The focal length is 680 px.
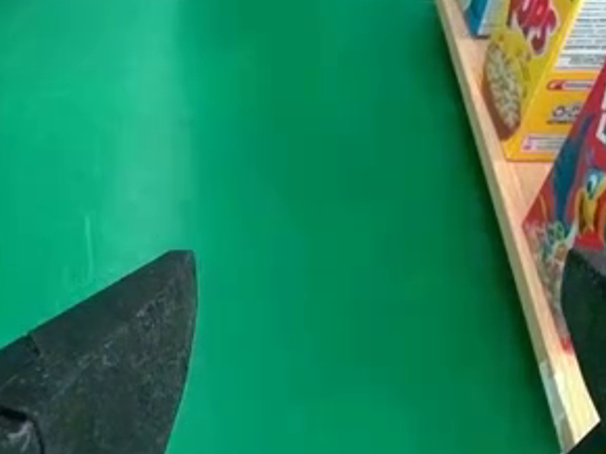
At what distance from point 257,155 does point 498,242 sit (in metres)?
0.15

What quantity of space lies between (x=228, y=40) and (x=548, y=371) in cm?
30.9

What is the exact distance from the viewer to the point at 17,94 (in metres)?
0.42

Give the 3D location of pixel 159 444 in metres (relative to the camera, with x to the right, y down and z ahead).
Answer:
(-0.019, 0.028, 0.092)

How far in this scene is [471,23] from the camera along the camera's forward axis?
0.43 meters

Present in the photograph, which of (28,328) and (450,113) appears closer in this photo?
(28,328)

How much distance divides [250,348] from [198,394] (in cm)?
3.2

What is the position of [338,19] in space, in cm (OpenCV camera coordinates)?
(2.7, -15.8, 50.3)

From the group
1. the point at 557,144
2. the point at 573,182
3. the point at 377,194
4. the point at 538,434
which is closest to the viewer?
the point at 573,182

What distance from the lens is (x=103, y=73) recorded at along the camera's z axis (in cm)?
43.8

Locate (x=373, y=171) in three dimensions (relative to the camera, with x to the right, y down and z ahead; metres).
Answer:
(0.043, -0.034, 0.407)

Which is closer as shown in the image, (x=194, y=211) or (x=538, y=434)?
(x=538, y=434)

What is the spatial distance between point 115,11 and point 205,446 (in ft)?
1.06

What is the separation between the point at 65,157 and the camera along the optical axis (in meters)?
0.39

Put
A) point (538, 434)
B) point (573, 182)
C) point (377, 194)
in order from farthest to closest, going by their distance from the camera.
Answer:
point (377, 194) > point (538, 434) > point (573, 182)

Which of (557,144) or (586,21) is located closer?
(586,21)

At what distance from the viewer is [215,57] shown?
459mm

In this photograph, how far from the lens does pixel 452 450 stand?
1.004 feet

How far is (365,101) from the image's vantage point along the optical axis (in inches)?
17.58

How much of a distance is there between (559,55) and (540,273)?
4.01 inches

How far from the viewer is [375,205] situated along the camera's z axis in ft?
1.28

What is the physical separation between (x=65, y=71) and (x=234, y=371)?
23.7cm

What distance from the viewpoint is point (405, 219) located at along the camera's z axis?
0.39m
